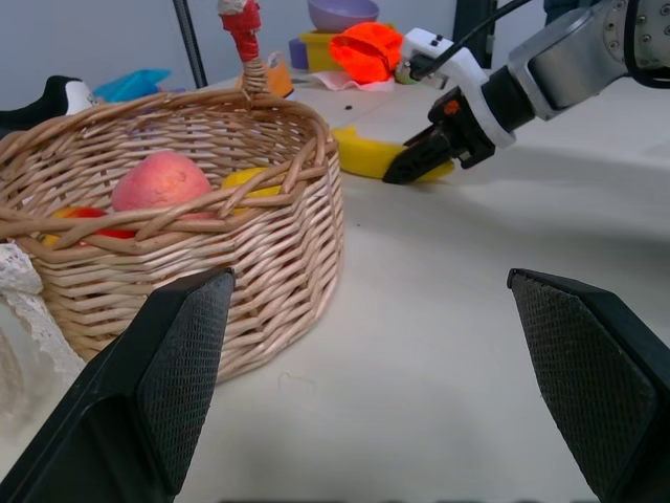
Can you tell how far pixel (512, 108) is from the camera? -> 0.299 meters
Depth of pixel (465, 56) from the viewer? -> 0.301 meters
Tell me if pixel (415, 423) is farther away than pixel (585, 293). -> yes
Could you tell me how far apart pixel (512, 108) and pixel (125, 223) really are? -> 0.272 meters
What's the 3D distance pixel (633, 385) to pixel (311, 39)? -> 0.760 meters
